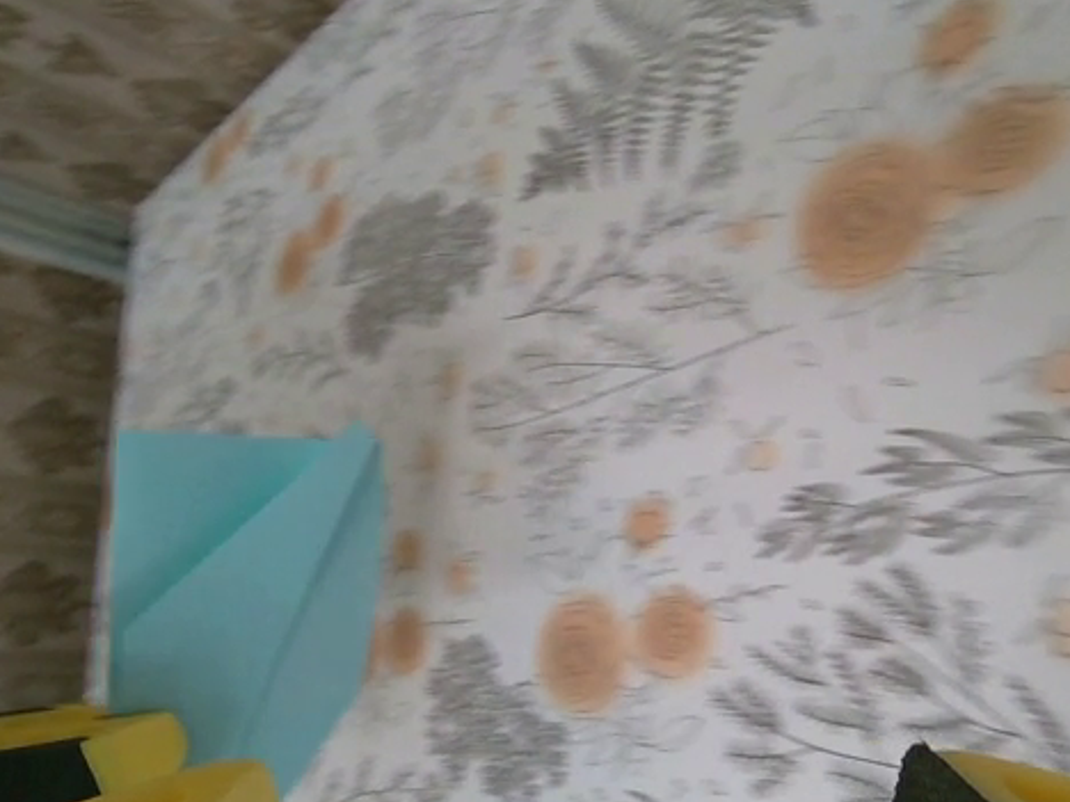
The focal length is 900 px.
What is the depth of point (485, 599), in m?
0.358
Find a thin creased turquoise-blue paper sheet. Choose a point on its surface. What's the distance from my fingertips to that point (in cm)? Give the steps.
Where the fingertips would meet: pixel (594, 796), depth ≈ 9.3 cm
Thin creased turquoise-blue paper sheet: pixel (248, 538), depth ≈ 29.0 cm
Ahead = object depth - fingertip depth = 29.0 - 9.3 = 19.7 cm
Right of the fingertips ≈ -11.0 cm
Down from the fingertips ≈ -0.9 cm
Straight-line distance = sqrt(ahead^2 + right^2 + down^2) = sqrt(19.7^2 + (-11.0)^2 + (-0.9)^2) = 22.6 cm
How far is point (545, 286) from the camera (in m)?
0.363
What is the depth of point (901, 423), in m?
0.247
